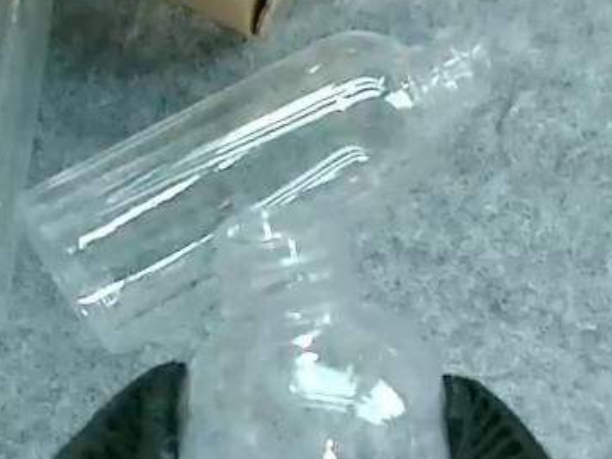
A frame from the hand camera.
1. From this vantage point, how far off is the spot at (x=177, y=62)? Answer in millimeters.
199 mm
2. Work out how far the spot at (x=252, y=157) is from the spot at (x=177, y=62). Answer in millimeters.
31 mm
3. Kindly provide the distance between the spot at (x=175, y=104) and the spot at (x=62, y=255). Answer in millimeters.
48 mm
4. distance from the spot at (x=475, y=221) to the spot at (x=587, y=243)? Answer in millimeters.
32 mm
5. distance from camera to the spot at (x=175, y=104)? Answer in millimeters.
198 mm
